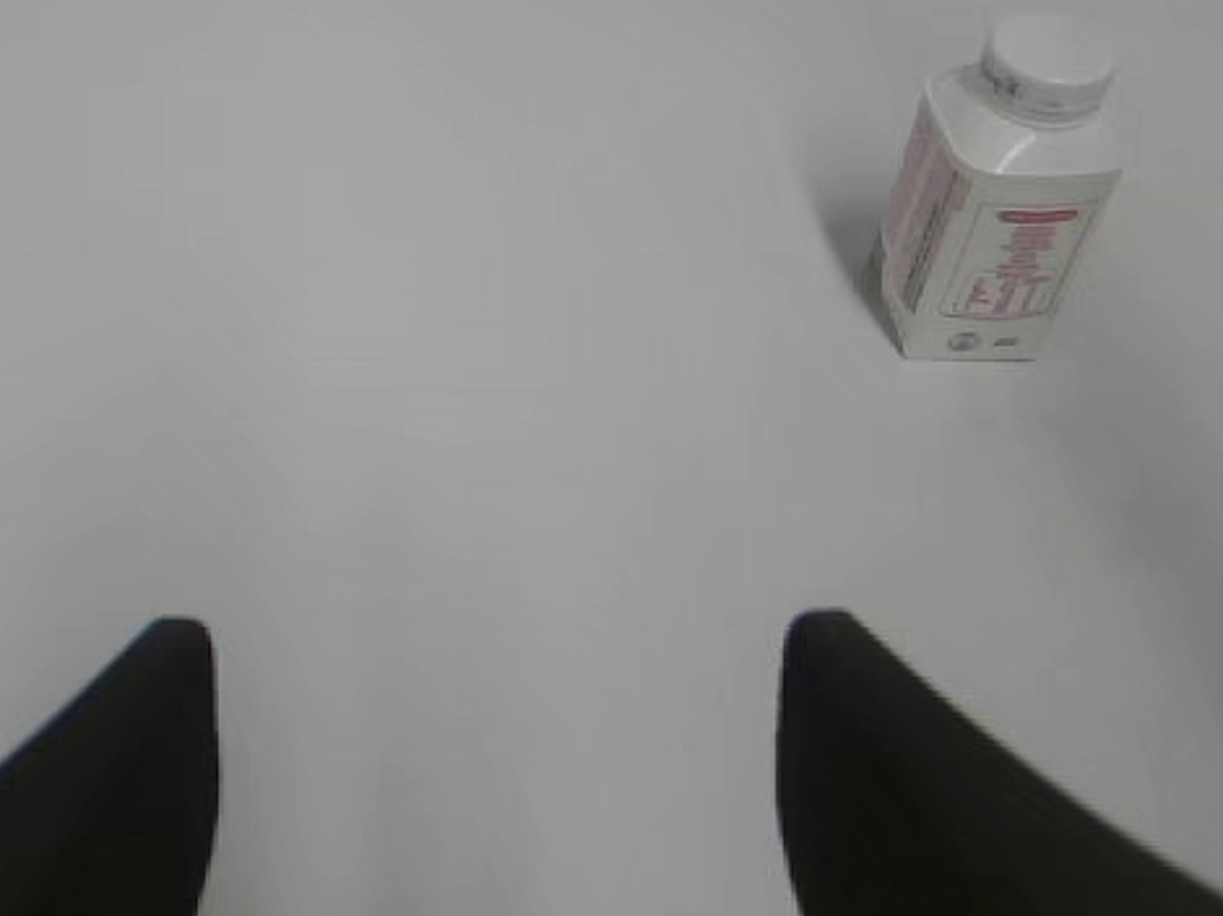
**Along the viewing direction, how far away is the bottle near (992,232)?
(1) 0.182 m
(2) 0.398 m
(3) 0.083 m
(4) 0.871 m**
2

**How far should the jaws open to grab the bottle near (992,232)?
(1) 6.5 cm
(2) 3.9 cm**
1

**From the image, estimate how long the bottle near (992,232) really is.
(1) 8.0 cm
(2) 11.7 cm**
2

